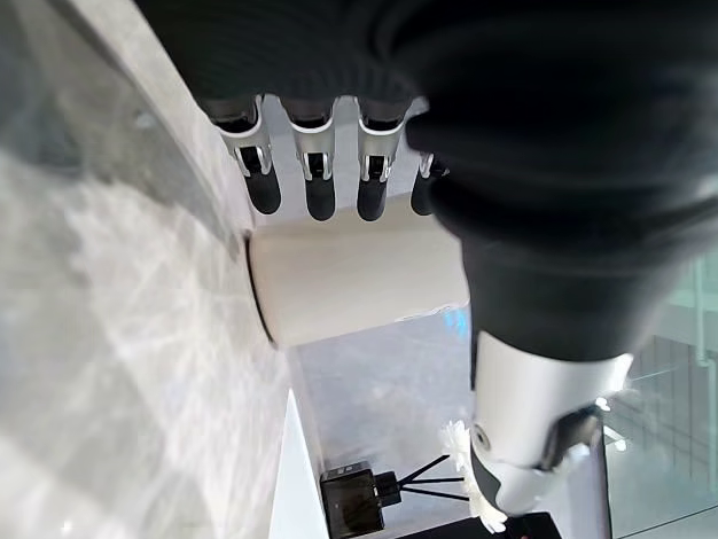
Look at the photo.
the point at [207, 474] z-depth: 9.5 centimetres
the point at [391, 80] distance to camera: 6.8 centimetres
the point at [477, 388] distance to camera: 9.5 centimetres
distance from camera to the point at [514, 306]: 7.2 centimetres
